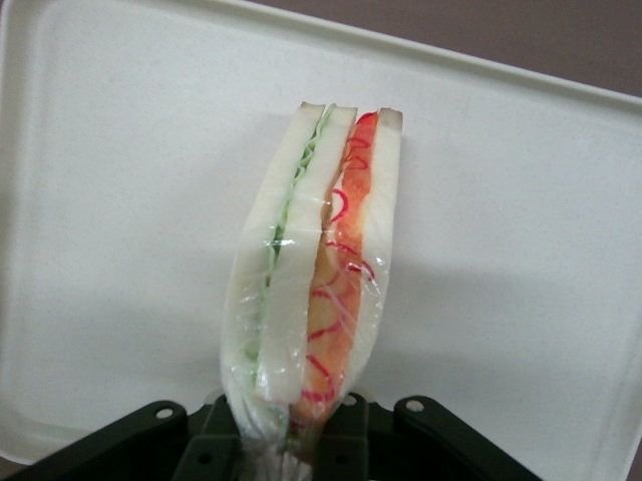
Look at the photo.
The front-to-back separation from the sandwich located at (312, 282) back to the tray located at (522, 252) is 98 mm.
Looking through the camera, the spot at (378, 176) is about 141 mm away.
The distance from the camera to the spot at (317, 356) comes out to 109 mm.
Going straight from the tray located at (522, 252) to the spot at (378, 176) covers 120 mm.
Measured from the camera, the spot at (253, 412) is 104 mm away.
